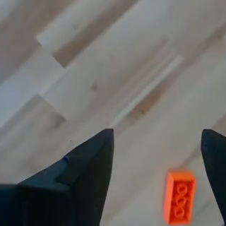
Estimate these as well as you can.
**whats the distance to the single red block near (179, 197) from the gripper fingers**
Straight-line range from the fingertips to the single red block near (179, 197): 21.2 cm.

